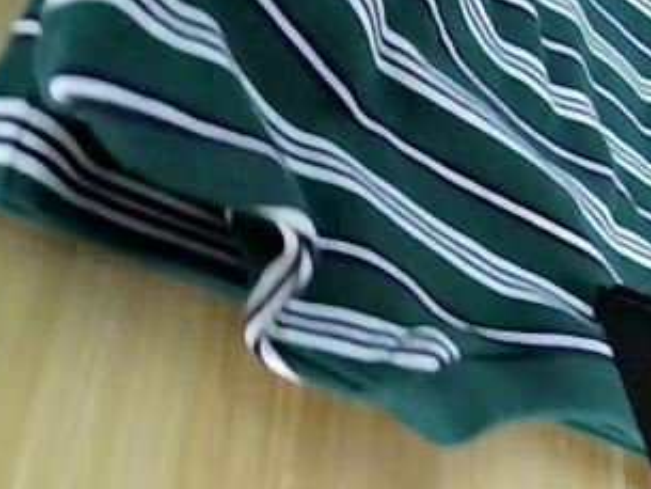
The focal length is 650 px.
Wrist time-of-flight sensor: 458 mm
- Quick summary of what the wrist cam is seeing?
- A crumpled dark green cloth with white and navy stripes lies on a light wood-look surface, with a black piece poking in at the right edge.
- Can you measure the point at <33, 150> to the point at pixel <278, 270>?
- Approximately 4.9 cm
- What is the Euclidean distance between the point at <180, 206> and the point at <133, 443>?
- Approximately 4.5 cm
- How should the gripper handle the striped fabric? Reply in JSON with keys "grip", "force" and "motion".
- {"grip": "pinch a raised fold or edge", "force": "light", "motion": "lift slowly, then pull gently to smooth out the creases"}
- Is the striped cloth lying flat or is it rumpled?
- rumpled, with folds
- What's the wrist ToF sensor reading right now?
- 458 mm
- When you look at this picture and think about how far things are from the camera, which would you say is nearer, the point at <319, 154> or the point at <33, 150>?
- The point at <33, 150>
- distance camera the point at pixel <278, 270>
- Approximately 10.1 cm
